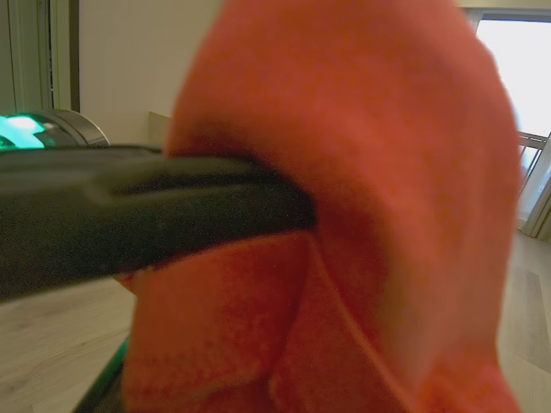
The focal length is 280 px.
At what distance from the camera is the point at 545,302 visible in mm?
1508

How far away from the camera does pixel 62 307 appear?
75.8 centimetres

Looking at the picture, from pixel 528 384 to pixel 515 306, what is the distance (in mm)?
612

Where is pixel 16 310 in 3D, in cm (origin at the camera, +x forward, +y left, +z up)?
(69.7, 67.0, -27.0)

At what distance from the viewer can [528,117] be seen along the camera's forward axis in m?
2.93

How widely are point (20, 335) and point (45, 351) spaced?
0.283ft

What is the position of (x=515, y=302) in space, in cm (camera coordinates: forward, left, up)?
(143.0, -119.9, -47.9)

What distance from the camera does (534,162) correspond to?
2.92 meters

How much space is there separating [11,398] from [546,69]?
428.7 centimetres

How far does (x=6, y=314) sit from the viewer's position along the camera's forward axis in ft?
2.25

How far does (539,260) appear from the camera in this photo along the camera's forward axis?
2187 mm

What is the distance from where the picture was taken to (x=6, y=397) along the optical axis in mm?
511

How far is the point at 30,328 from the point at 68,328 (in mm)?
86

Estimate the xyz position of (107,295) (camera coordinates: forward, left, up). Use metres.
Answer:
(0.837, 0.507, -0.269)

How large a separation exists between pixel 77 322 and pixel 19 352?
132 millimetres

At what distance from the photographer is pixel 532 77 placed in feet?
9.37

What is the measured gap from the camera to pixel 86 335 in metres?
0.69
